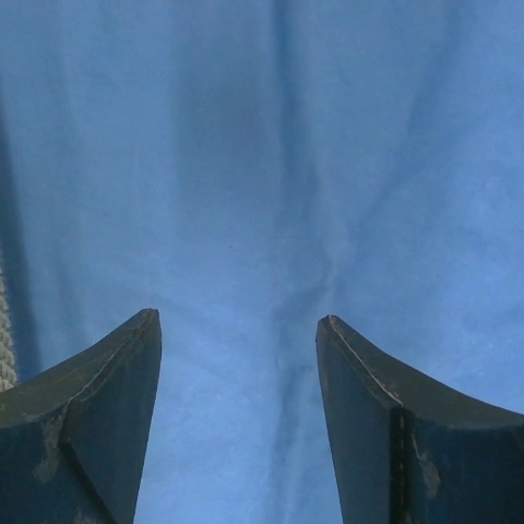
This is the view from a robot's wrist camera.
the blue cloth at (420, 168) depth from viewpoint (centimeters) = 21.8
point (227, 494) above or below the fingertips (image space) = below
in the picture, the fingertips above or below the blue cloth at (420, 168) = below
